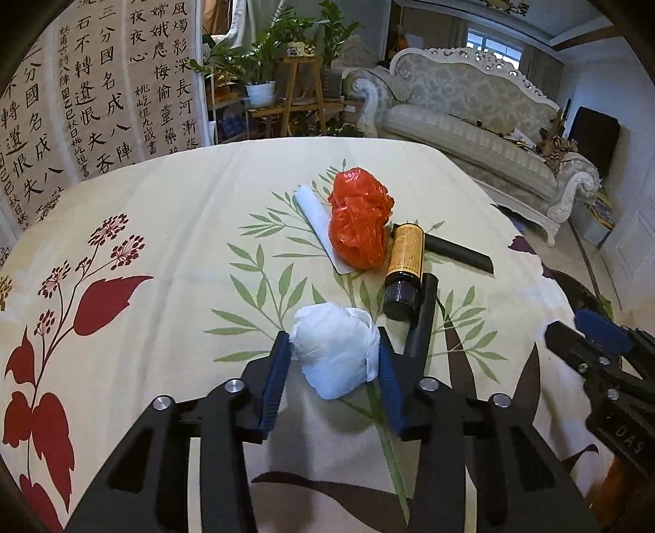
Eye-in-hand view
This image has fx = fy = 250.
Q1. Starting a slow upward pan at the bottom of the picture, which would a viewer see before the other: the white card at 317,222 or the white crumpled paper ball?
A1. The white crumpled paper ball.

Q2. If the camera focused exactly on the white crumpled paper ball, would the white card at 317,222 be blurred because it lies behind the focus or in front of the focus?
A2. Behind the focus.

